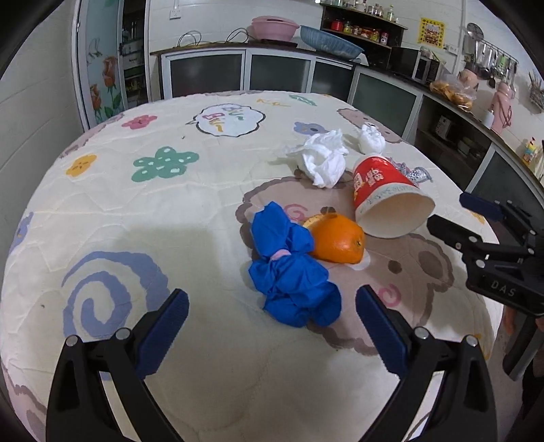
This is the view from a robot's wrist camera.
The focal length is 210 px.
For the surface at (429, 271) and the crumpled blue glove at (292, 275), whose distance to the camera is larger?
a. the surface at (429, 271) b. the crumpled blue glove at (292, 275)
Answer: a
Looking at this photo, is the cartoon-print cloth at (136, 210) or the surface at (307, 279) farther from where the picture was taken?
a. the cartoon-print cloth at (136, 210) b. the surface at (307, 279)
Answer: a
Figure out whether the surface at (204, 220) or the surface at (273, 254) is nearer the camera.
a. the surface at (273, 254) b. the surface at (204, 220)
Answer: a
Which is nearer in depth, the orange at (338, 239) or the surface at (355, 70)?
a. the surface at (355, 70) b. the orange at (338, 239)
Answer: b
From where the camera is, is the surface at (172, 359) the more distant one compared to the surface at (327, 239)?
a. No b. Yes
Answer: a
